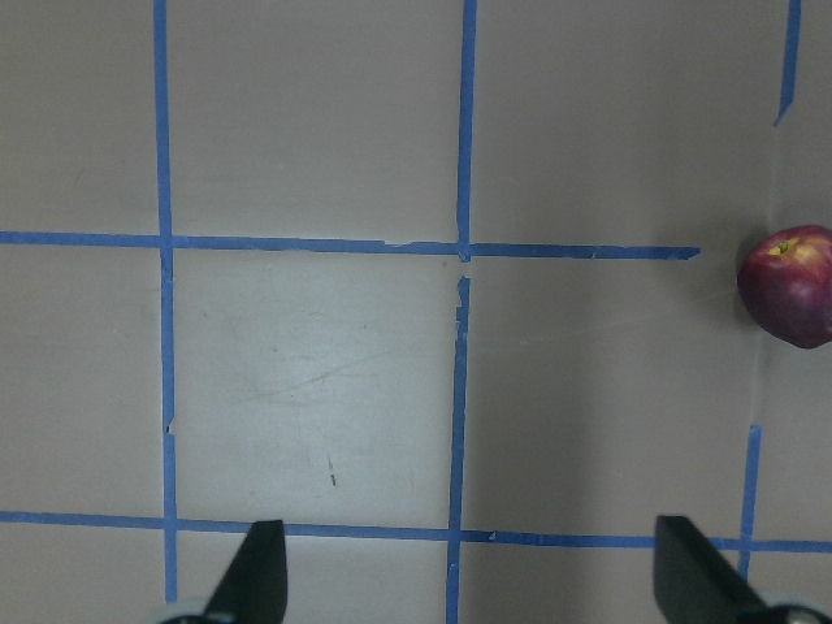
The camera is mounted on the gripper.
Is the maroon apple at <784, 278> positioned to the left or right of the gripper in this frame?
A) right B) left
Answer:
A) right
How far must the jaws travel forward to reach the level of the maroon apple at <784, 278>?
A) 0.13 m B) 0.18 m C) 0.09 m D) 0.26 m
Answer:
D) 0.26 m
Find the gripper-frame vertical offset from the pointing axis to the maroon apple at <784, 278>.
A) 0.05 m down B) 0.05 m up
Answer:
B) 0.05 m up
